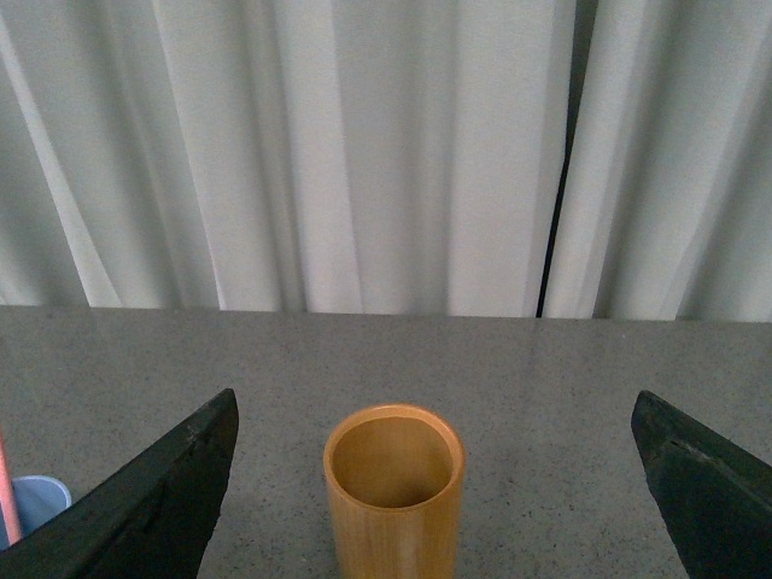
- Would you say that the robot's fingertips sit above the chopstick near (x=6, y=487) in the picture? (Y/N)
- Y
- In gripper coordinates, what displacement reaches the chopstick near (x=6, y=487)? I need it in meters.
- 0.231m left, 0.167m down and 0.108m forward
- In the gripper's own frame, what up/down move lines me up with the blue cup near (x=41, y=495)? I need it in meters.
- 0.186m down
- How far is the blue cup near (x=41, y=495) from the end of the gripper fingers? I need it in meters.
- approx 0.313m
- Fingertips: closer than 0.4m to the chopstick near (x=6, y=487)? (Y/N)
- Y
